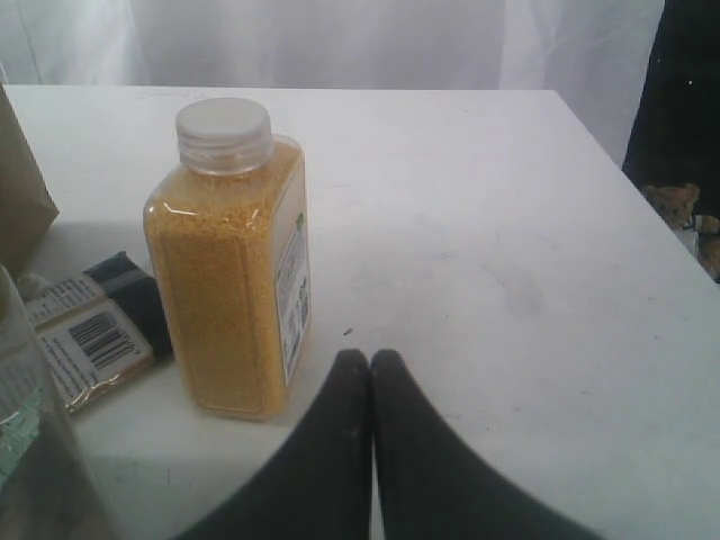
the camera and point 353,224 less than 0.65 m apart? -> Yes
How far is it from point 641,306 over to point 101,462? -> 0.35 m
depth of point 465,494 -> 0.07 m
